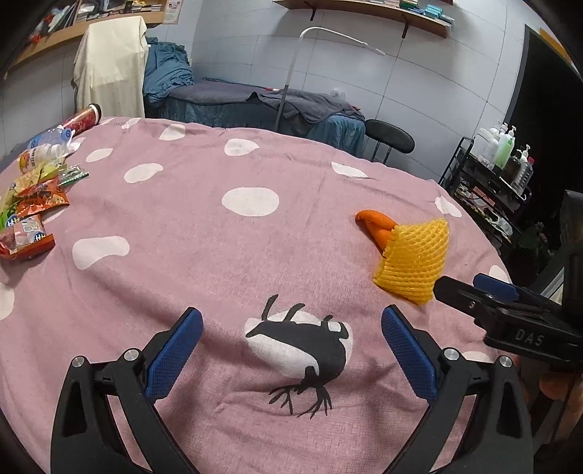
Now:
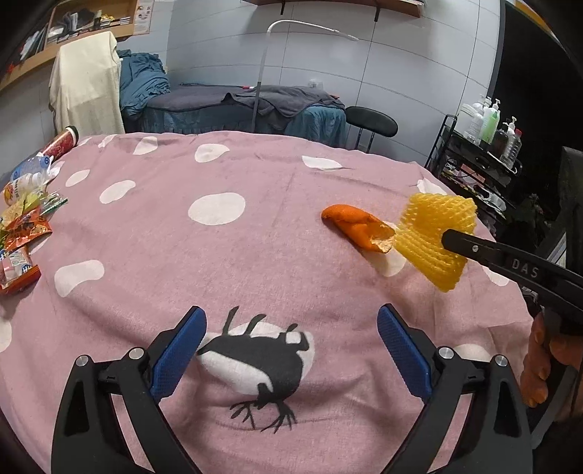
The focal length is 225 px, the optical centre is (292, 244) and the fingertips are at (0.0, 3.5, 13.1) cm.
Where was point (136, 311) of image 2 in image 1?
[169, 291]
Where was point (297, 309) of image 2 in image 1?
[333, 302]
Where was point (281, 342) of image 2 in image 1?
[324, 329]
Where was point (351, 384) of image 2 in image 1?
[383, 372]
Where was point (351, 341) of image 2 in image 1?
[380, 334]
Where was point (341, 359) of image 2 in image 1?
[373, 350]
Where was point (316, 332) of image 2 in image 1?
[351, 324]
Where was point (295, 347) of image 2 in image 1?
[337, 335]
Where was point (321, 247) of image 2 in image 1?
[351, 248]
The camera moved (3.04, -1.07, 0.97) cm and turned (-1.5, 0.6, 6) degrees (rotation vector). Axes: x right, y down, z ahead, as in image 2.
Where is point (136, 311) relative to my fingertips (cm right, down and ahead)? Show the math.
Same point in image 1: (169, 291)
Lens distortion: too large to triangulate
Depth by eye ≈ 12.6 cm
Right of the camera ≈ -11.1 cm
Down from the camera ≈ 4.8 cm
Offset = (right, down, depth) − fingertips = (-11.1, 4.8, 12.6) − (0.0, 3.5, 13.1) = (-11.1, 1.3, -0.5) cm
Between the fingers? no
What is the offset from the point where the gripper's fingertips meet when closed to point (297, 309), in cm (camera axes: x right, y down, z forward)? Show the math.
Same point in image 1: (333, 302)
Lens distortion: small
With the camera's turn undone = (333, 302) rotated by (1.5, -0.6, -6) degrees = (336, 291)
Shift in x = 336 − 297 = 39 px
Pixels from centre = 336 − 292 = 44 px
Depth = (focal length × move right − pixels from centre × move ahead) / shift = (225 × 3.04 − 44 × 0.97) / 39 = (684 − 42.68) / 39 = 641.32 / 39 = 16.4 cm
Right of the camera ≈ 0.4 cm
Down from the camera ≈ 4.9 cm
Offset = (right, down, depth) − fingertips = (0.4, 4.9, 16.4) − (0.0, 3.5, 13.1) = (0.4, 1.4, 3.3) cm
Between the fingers? no
